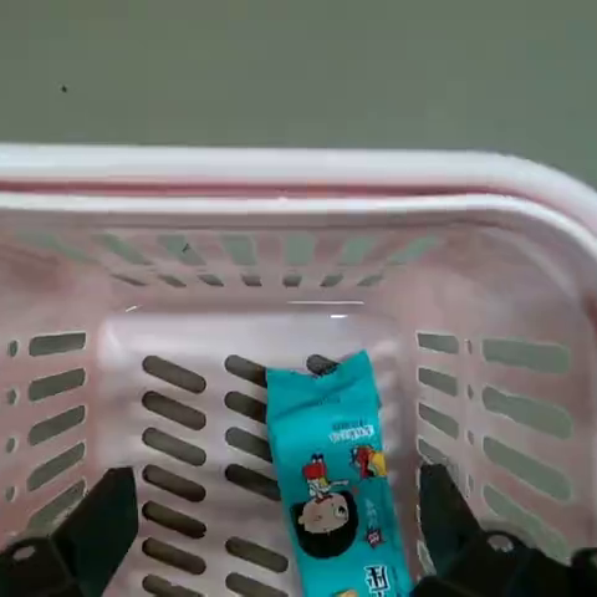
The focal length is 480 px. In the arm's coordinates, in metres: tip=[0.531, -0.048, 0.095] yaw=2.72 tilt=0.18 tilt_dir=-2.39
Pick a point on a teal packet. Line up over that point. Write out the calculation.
Teal packet: pixel (325, 434)
Going straight down, the gripper lands at: (280, 428)
Offset right in the image ≈ 0.020 m
Offset up in the image ≈ -0.002 m
Image right, in the arm's axes = (cos(yaw), sin(yaw)) = (cos(2.72), sin(2.72)) = (-0.912, 0.409)
Image up, in the arm's axes = (-sin(yaw), cos(yaw)) = (-0.409, -0.912)
Move = offset right · image right + offset up · image up = 0.020 · (-0.912, 0.409) + (-0.002) · (-0.409, -0.912) = (-0.017, 0.010) m
New position = tip + move = (0.531, -0.048) + (-0.017, 0.010) = (0.514, -0.038) m
Length of the move = √((-0.017)² + 0.010²) = 0.01972 m
Lined up already (within 0.02 m)? 0.01972 < 0.02, so yes
